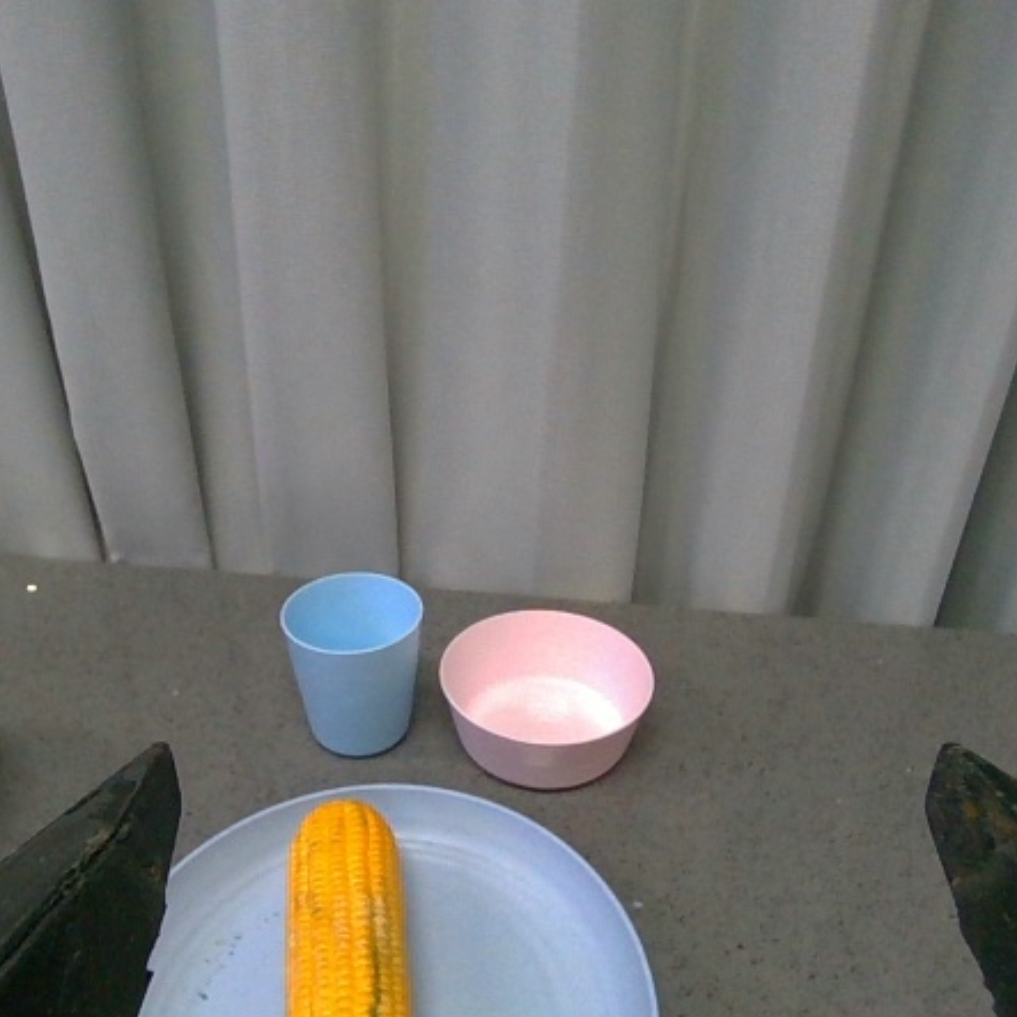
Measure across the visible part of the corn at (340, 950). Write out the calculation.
Physical span: about 4.6 cm
Edges: (288, 950), (405, 950)
Apparent span = 405 - 288 = 117 px
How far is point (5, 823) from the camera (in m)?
0.474
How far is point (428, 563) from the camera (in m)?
0.678
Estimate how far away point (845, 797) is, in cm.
49.1
